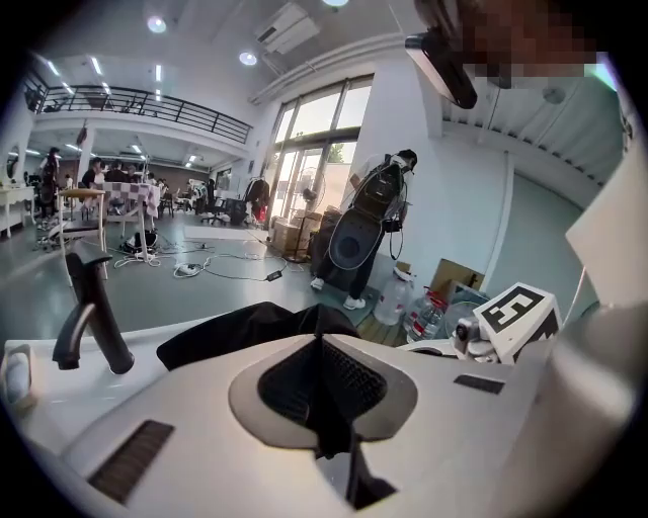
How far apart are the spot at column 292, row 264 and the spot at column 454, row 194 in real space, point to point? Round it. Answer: ~8 feet.
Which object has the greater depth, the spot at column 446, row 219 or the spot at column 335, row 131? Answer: The spot at column 335, row 131.
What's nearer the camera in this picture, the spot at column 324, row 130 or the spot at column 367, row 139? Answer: The spot at column 367, row 139.
